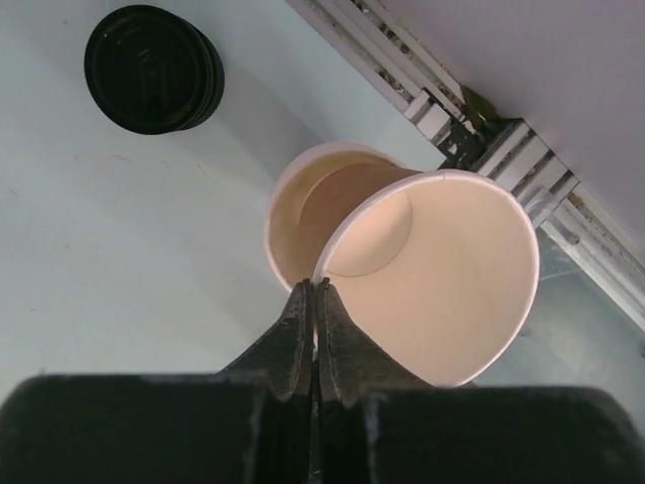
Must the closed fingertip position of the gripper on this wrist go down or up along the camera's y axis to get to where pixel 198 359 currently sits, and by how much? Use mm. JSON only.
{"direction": "down", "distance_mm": 106}

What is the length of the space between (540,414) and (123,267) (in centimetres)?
44.6

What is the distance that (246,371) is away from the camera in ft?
0.256

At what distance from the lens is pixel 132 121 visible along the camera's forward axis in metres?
0.327

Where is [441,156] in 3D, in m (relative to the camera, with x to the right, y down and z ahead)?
(0.117, -0.084, 0.427)

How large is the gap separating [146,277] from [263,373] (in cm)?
38.8

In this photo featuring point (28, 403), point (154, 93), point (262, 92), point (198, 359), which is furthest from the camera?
point (198, 359)

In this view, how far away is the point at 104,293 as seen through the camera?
1.407 feet

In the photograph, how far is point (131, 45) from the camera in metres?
0.314

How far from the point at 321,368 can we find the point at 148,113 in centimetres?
30.9

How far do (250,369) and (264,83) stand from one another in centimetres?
36.3

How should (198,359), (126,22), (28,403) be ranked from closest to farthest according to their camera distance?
1. (28,403)
2. (126,22)
3. (198,359)

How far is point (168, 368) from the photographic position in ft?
1.483

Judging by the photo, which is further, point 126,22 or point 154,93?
point 154,93

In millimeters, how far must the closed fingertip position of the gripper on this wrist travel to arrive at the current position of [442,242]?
81

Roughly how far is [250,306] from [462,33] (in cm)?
32.0

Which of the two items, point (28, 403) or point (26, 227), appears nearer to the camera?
point (28, 403)

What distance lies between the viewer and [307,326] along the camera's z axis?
0.104 meters

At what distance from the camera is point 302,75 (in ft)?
1.311

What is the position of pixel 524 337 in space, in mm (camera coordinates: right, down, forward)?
(222, 105, 477)

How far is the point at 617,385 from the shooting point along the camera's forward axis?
0.501 meters

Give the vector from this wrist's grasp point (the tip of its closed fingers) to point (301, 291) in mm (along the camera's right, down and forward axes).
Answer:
(-4, -2, -17)

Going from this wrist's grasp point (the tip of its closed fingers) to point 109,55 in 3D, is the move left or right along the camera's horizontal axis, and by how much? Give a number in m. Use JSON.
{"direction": "left", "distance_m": 0.152}

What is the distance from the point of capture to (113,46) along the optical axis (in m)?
0.310

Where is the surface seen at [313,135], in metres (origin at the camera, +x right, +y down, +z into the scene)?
(-0.008, -0.101, 0.413)

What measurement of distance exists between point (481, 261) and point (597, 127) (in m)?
0.241

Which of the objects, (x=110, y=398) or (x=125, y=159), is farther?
(x=125, y=159)
